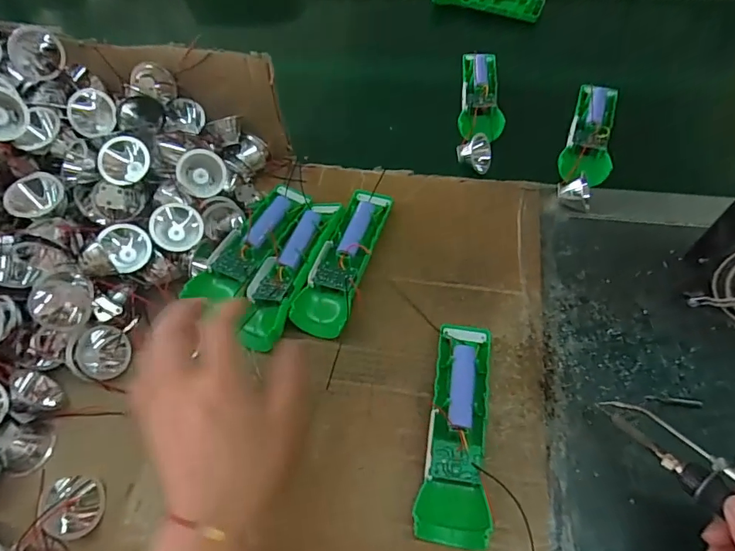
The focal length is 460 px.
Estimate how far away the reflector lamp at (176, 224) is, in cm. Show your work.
Edges: (148, 227), (204, 227)
Actual size: about 5.2 cm
Size in the image = 204 - 148 = 56 px
Depth = focal length * actual size / size in the image = 460 * 5.2 / 56 = 42.7 cm
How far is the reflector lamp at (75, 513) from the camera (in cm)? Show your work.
Edges: (73, 476), (73, 540)
Actual size: about 4.7 cm
Size in the image = 540 - 476 = 64 px
Depth = focal length * actual size / size in the image = 460 * 4.7 / 64 = 33.8 cm
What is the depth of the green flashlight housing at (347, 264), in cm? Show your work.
Edges: (370, 192), (309, 335)
Actual size: about 14.9 cm
Size in the image = sqrt((370 - 309)^2 + (335 - 192)^2) = 155 px
Depth = focal length * actual size / size in the image = 460 * 14.9 / 155 = 44.2 cm
